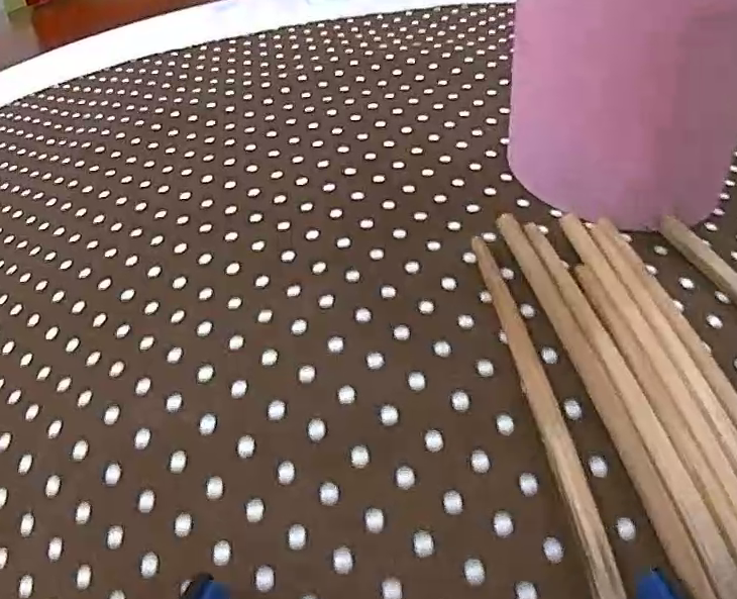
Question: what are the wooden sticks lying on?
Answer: the brown polka-dot surface

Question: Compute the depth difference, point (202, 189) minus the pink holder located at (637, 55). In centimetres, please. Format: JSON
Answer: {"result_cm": 7.8}

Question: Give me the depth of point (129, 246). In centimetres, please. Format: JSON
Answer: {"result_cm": 20.5}

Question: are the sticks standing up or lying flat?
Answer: They're lying flat.

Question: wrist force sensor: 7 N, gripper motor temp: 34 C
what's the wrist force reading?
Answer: The wrist force sensor reads 7 N.

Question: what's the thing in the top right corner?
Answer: It's a smooth pink object with a rounded base, likely a cup or holder.

